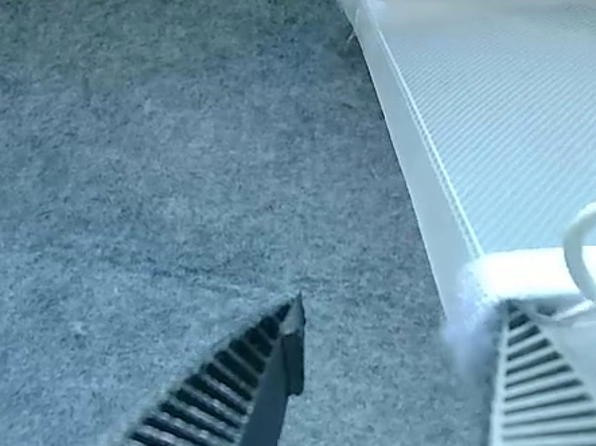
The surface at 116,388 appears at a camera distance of 24.4 centimeters.
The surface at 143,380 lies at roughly 24.3 centimeters from the camera.
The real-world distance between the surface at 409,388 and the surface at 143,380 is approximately 10.4 centimeters.
